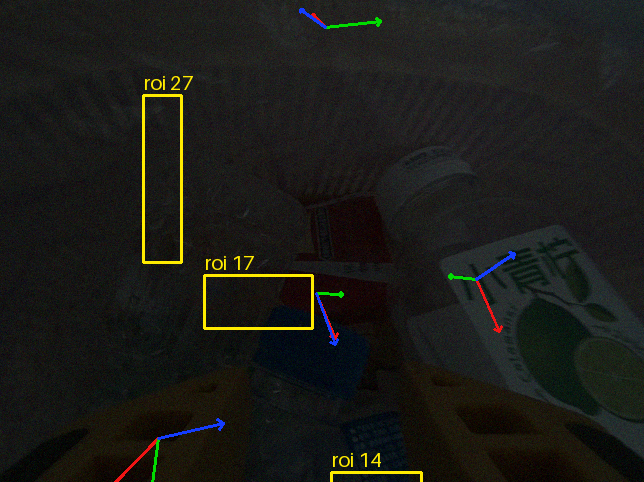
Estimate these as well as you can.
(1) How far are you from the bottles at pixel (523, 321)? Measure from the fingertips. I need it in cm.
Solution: 6.3 centimetres
